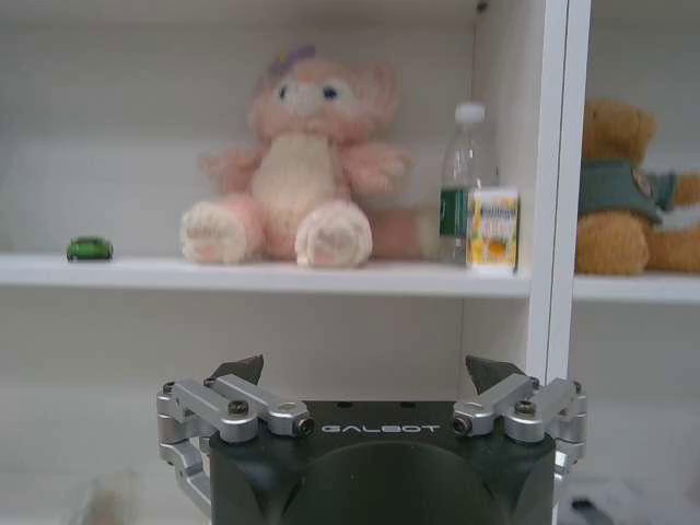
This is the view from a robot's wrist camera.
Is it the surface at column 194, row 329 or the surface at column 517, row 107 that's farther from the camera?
the surface at column 194, row 329
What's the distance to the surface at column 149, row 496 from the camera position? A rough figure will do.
60 centimeters
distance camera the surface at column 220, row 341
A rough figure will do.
63 centimeters
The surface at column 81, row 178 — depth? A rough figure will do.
62 centimeters
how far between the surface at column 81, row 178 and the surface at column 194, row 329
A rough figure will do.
27 centimeters
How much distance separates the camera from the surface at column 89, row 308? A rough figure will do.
63 centimeters
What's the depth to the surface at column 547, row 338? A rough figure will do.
38 centimeters
